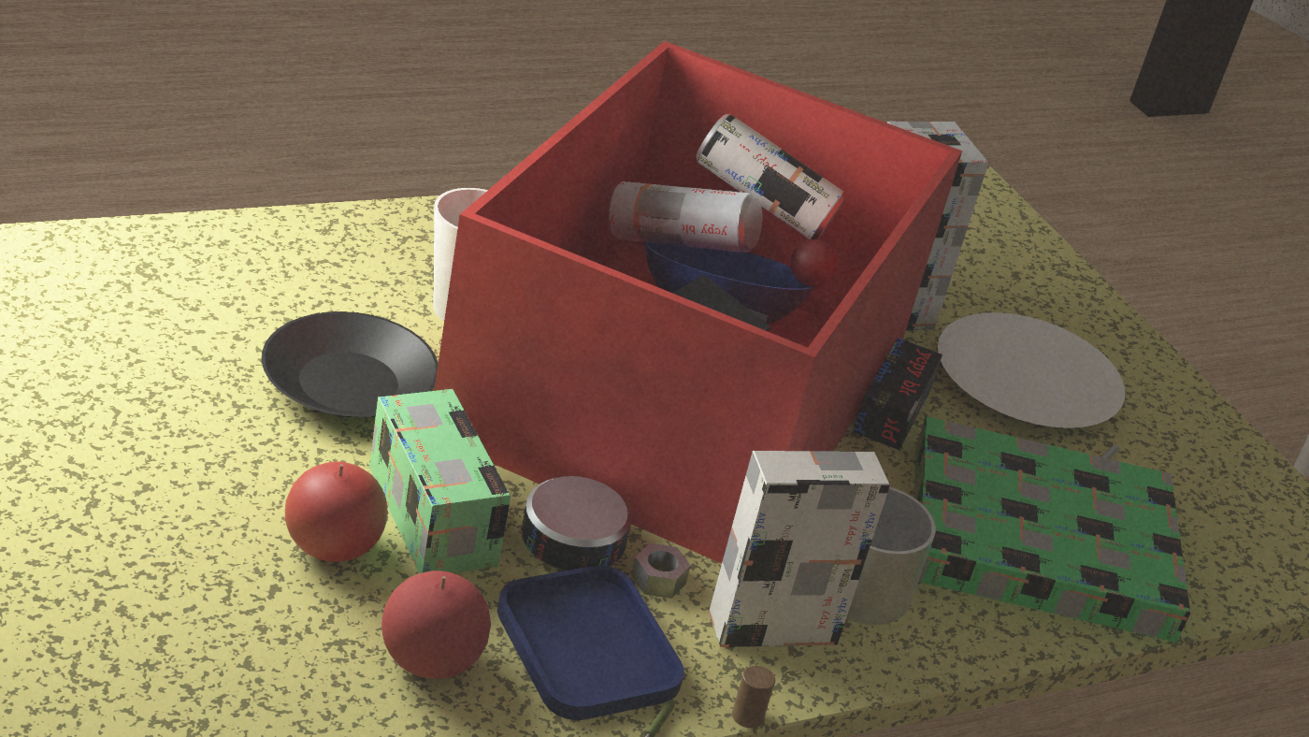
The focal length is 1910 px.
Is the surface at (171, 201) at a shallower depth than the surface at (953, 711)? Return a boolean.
False
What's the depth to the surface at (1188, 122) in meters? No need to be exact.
About 4.0 m.
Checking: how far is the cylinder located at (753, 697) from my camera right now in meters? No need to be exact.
About 1.4 m.
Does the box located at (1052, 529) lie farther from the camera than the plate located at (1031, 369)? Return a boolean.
False
